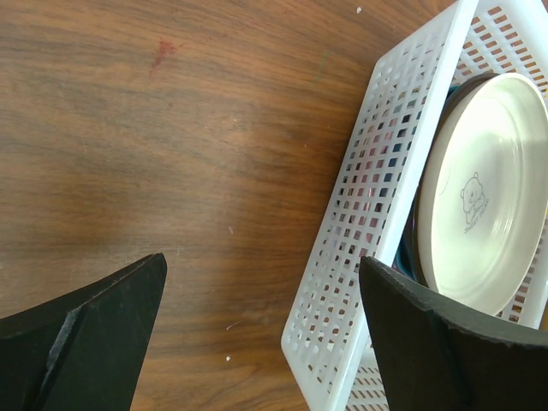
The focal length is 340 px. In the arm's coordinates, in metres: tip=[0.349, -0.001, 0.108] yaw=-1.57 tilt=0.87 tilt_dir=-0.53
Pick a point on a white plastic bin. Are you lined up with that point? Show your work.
White plastic bin: at (482, 36)
Spot straight below the gripper: (192, 228)
Gap right in the picture ≈ 0.211 m
Gap up in the picture ≈ 0.145 m
Picture right, in the arm's axes = (cos(yaw), sin(yaw)) = (cos(-1.57), sin(-1.57)) = (0.001, -1.000)
Picture up, in the arm's axes = (-sin(yaw), cos(yaw)) = (1.000, 0.001)
Move = gap right × picture right + gap up × picture up = 0.211 × (0.001, -1.000) + 0.145 × (1.000, 0.001) = (0.145, -0.211) m
New position = tip + move = (0.349, -0.001) + (0.145, -0.211) = (0.494, -0.212) m
Distance to move = √(0.145² + (-0.211)²) = 0.256 m
Lined up (within 0.02 m)? 0.256 ≥ 0.02, so no
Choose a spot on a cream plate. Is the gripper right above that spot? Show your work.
Cream plate: at (484, 192)
Spot straight below the gripper: (192, 228)
Gap right in the picture ≈ 0.236 m
Gap up in the picture ≈ 0.022 m
Picture right, in the arm's axes = (cos(yaw), sin(yaw)) = (cos(-1.57), sin(-1.57)) = (0.001, -1.000)
Picture up, in the arm's axes = (-sin(yaw), cos(yaw)) = (1.000, 0.001)
Move = gap right × picture right + gap up × picture up = 0.236 × (0.001, -1.000) + 0.022 × (1.000, 0.001) = (0.022, -0.236) m
New position = tip + move = (0.349, -0.001) + (0.022, -0.236) = (0.371, -0.237) m
Distance to move = √(0.022² + (-0.236)²) = 0.237 m
Lined up (within 0.02 m)? 0.237 ≥ 0.02, so no
